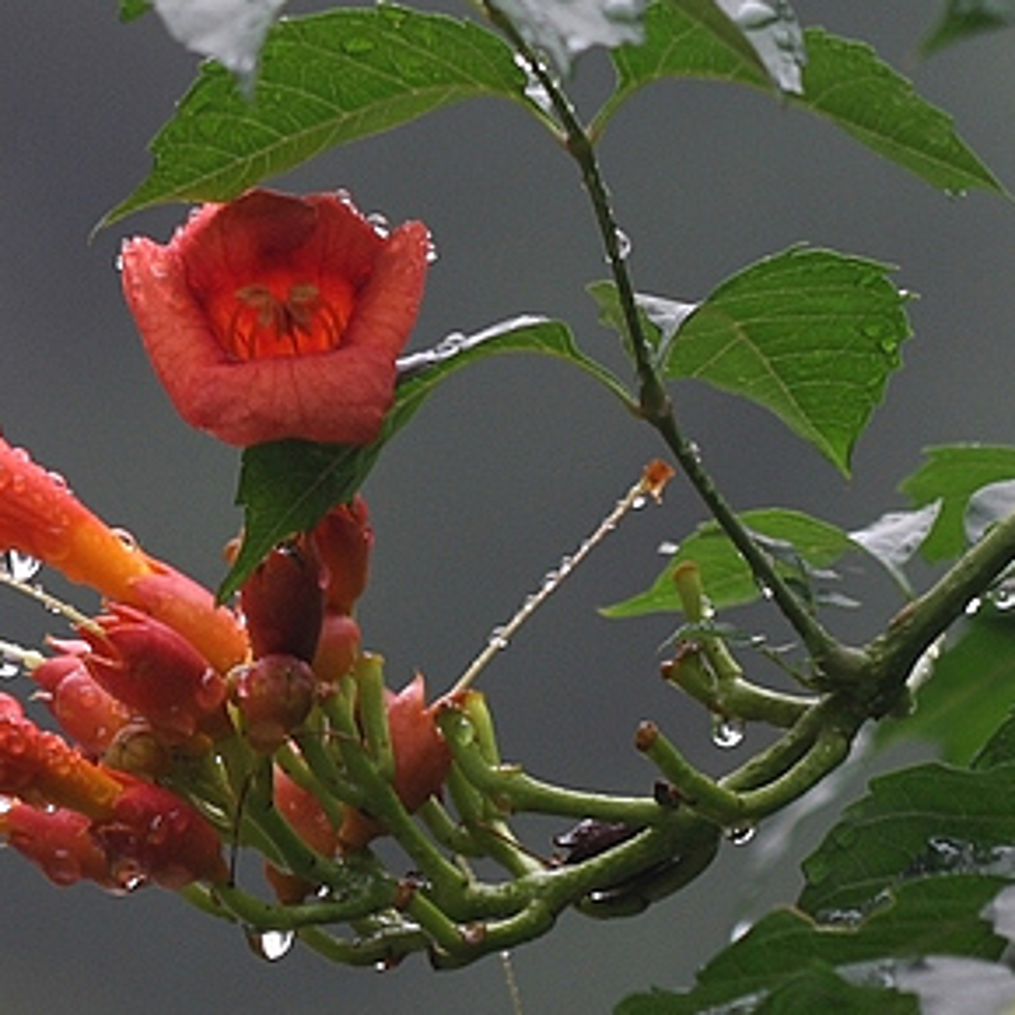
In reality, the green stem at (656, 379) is 0.003 m wide.
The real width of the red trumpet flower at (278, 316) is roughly 0.038 m.
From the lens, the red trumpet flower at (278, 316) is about 0.504 m away.
